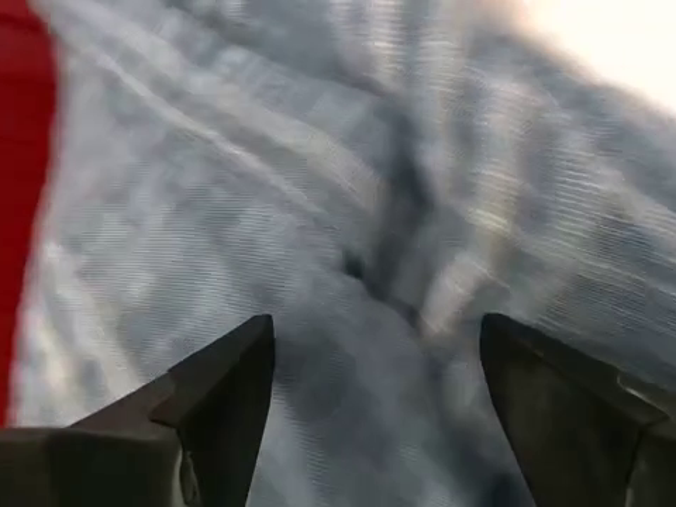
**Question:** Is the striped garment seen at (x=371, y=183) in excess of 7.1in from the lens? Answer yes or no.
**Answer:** no

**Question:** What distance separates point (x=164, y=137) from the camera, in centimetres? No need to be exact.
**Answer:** It's 14cm away.

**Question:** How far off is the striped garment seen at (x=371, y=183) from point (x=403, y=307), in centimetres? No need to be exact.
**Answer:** That's roughly 3cm.

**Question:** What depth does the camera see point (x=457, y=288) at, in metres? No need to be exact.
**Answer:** About 0.11m.

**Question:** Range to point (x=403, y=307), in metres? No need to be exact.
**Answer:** 0.11m, roughly.

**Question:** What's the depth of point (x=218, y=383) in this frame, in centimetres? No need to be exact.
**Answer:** It's about 7cm away.

